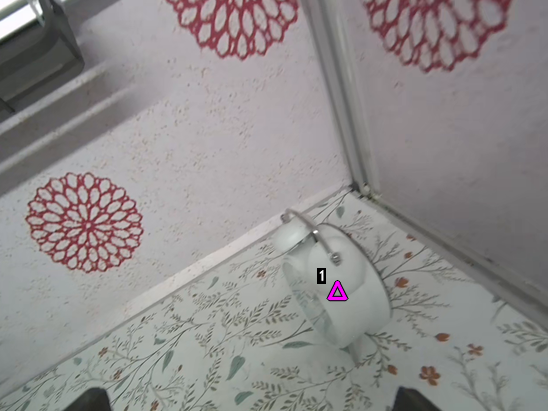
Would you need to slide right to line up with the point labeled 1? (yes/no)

Yes.

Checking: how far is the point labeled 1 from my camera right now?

Estimated at 9.6 in.

